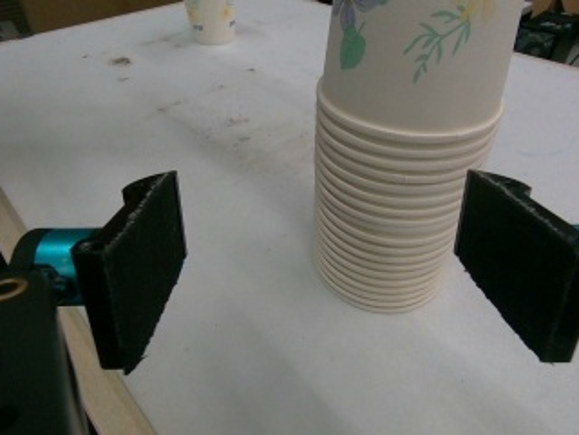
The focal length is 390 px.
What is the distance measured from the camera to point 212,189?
270 millimetres

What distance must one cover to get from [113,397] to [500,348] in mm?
174

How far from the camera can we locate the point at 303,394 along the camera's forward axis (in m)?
0.167

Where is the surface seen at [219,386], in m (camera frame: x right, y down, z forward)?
(-0.030, 0.073, 0.169)

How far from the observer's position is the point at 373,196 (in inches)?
6.05

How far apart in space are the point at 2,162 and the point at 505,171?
1.233 ft

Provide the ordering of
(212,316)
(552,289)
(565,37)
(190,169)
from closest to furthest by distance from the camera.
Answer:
(552,289) → (212,316) → (190,169) → (565,37)

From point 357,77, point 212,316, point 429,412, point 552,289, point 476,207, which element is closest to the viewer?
point 552,289

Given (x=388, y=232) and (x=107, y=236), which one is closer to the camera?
(x=107, y=236)

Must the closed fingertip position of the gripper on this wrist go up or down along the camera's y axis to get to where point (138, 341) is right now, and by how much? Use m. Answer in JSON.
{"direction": "down", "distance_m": 0.018}

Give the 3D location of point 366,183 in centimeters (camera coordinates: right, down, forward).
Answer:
(3.0, -1.3, 15.1)

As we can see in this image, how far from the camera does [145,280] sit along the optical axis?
8.7 centimetres

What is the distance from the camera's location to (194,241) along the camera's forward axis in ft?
0.766

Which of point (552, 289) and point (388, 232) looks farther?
point (388, 232)

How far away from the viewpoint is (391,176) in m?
0.145

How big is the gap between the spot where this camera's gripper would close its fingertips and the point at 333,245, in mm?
75

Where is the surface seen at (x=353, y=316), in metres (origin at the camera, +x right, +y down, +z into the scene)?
(0.032, 0.049, 0.194)

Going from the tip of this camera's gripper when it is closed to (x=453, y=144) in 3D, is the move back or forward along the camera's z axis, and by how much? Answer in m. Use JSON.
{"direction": "forward", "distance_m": 0.025}

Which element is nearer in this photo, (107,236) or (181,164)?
(107,236)

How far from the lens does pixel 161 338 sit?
0.613 ft

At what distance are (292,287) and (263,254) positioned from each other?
0.094 ft

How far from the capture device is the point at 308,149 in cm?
30.5

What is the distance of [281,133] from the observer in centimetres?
32.4

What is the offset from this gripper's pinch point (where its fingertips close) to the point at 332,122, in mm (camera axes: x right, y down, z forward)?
(7, -44, 36)

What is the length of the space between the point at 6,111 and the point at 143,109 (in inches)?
5.08

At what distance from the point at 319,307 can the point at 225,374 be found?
5.6cm

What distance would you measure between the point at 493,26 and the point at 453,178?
5.2cm
